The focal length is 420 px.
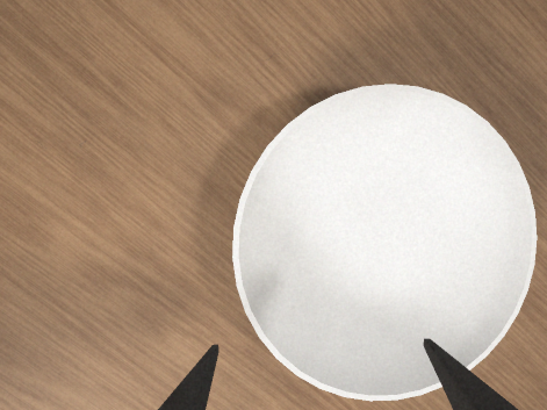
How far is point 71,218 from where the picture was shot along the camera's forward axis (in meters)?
0.244

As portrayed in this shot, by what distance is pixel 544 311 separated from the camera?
10.92 inches

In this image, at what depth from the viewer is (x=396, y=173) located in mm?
258

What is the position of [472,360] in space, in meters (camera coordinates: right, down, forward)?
(0.110, 0.086, 0.226)

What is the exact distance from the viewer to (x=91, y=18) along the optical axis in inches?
9.54

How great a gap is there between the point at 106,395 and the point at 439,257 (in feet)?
0.717

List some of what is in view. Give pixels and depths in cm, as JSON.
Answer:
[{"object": "bowl", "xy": [383, 241], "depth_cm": 26.0}]

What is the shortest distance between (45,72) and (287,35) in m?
0.135

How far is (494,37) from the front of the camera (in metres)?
0.267

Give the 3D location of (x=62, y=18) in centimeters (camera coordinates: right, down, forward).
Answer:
(-11.4, -10.1, 24.1)

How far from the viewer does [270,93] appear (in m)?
0.254

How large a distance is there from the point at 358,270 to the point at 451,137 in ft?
0.311

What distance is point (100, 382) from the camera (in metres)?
0.248

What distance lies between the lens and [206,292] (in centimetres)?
25.3
